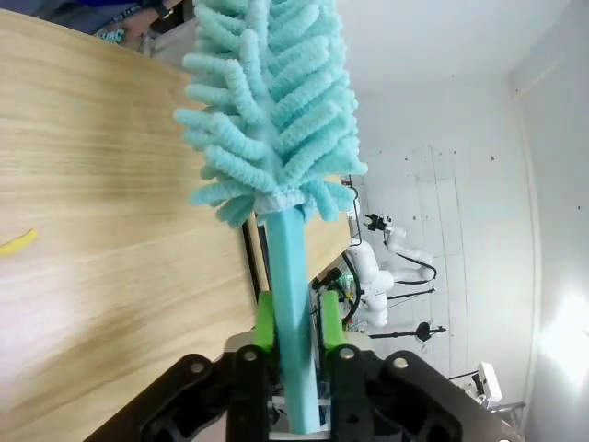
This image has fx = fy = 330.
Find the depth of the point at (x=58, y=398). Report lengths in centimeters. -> Close to 10.0 centimeters.
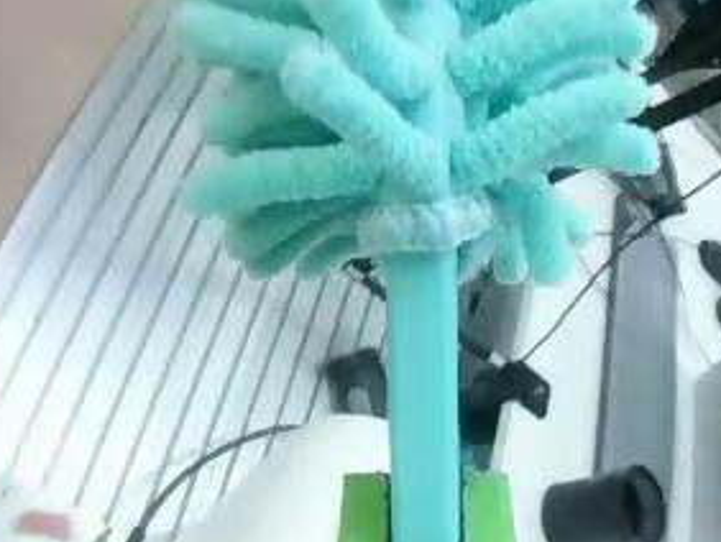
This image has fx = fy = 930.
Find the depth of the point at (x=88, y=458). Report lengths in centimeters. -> Close to 71.6 centimeters.
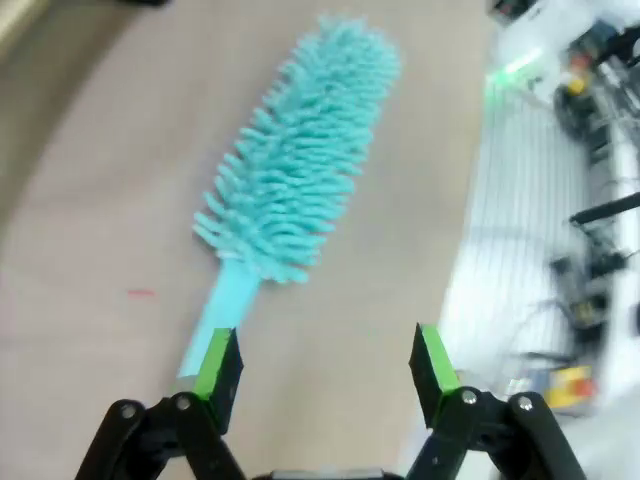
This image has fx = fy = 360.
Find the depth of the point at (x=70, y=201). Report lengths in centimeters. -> Close to 27.2 centimeters.
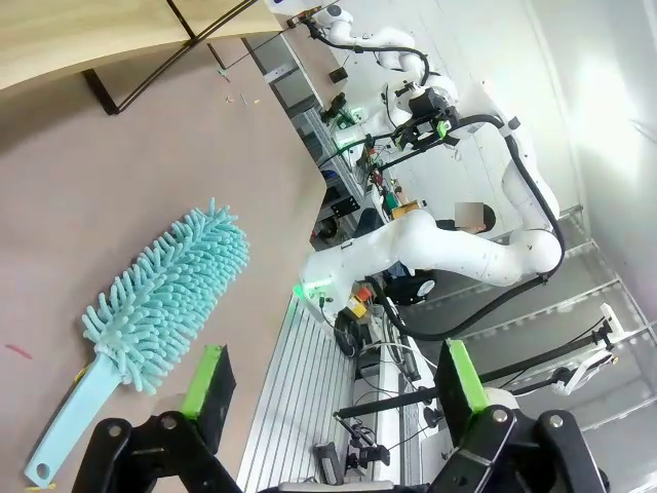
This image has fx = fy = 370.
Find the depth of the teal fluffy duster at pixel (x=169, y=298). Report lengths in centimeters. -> Close to 36.7 centimeters.
